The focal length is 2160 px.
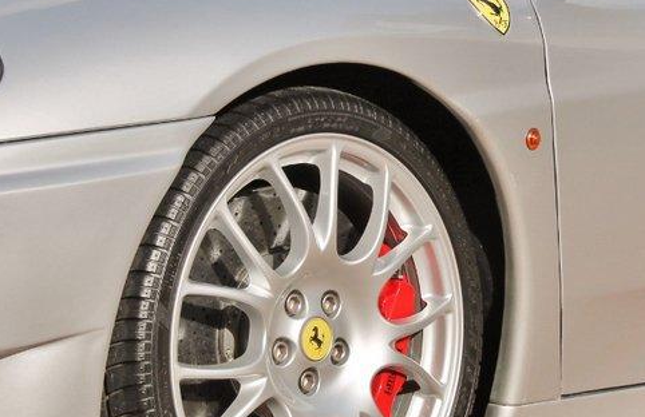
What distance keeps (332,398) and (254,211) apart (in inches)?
13.3

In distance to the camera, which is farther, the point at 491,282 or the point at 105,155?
the point at 491,282

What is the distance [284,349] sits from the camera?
11.4 ft

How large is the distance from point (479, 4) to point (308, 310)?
2.09 feet

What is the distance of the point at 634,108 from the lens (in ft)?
12.7

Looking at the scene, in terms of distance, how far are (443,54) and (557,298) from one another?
0.51 metres

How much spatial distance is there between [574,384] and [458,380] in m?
0.29

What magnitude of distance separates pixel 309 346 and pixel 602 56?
0.80m

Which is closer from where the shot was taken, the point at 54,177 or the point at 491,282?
the point at 54,177

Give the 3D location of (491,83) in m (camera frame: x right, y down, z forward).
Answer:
(0.29, -0.21, 3.67)

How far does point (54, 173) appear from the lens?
3.15m

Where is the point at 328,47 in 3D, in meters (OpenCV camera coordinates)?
(0.01, -0.26, 3.46)

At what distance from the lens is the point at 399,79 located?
3643mm

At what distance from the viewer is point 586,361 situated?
12.8 feet

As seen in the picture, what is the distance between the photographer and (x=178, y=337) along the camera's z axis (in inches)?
133

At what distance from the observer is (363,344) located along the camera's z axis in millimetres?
3593

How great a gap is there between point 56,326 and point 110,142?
29 cm

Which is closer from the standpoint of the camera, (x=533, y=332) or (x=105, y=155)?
(x=105, y=155)

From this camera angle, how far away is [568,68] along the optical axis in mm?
3795

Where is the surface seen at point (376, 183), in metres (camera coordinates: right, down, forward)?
(0.09, -0.04, 3.58)

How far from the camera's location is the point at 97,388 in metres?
3.23
